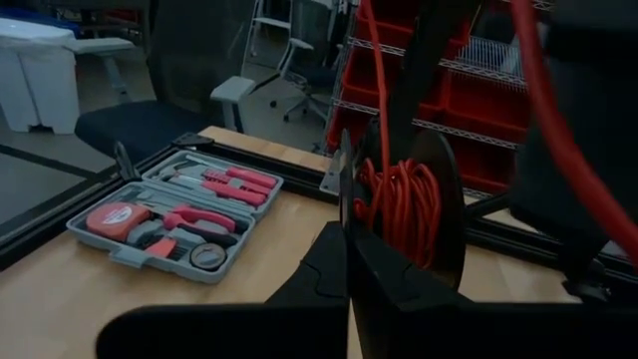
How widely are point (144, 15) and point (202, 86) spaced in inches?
98.70

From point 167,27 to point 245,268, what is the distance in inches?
53.52

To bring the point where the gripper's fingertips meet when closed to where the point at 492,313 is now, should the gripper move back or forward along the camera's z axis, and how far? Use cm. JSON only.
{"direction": "back", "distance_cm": 7.4}

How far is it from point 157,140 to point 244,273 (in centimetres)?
94.3

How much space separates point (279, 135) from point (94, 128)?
1.611 metres

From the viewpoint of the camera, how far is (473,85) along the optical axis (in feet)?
6.216

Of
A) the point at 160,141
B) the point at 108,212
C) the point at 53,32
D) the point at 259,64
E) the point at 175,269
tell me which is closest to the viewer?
the point at 175,269

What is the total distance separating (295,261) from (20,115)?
7.912ft

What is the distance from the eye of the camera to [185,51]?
139.6 centimetres

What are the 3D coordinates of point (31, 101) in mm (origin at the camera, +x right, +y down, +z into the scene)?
(-1747, -488, 1923)

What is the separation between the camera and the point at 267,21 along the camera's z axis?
4.495m

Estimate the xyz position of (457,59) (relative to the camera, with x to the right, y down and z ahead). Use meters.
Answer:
(0.746, -0.675, 1.760)

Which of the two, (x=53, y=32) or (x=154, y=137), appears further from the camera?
(x=53, y=32)

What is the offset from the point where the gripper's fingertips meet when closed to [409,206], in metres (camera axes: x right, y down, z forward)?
(0.024, -0.010, 0.015)

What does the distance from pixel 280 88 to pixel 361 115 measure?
1.921 meters

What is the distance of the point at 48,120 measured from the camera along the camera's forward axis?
201.5 centimetres

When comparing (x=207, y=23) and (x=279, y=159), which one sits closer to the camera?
(x=279, y=159)

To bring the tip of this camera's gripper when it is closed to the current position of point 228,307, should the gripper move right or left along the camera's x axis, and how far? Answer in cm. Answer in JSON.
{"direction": "left", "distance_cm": 2.0}

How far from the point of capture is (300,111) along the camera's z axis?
3.320 metres

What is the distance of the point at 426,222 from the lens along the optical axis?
0.406ft

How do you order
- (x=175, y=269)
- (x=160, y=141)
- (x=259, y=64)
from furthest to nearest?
(x=259, y=64) > (x=160, y=141) > (x=175, y=269)

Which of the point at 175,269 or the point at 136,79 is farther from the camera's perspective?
the point at 136,79

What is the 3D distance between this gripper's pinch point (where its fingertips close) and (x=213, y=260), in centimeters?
32.8

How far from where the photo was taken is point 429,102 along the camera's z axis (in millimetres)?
1839

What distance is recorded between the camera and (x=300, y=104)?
322.0cm

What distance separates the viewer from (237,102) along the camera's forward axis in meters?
1.066

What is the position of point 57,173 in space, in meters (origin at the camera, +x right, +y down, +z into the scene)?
(-1.428, -0.050, 1.726)
